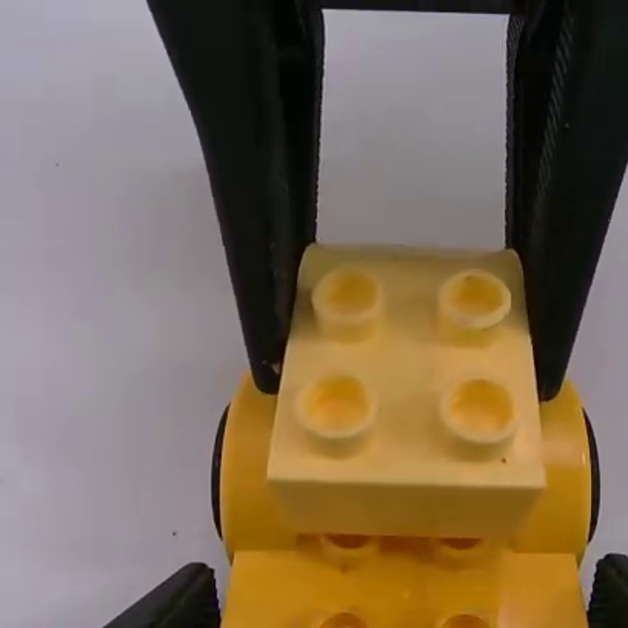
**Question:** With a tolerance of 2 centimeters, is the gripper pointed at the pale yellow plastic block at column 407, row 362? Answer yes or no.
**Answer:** No.

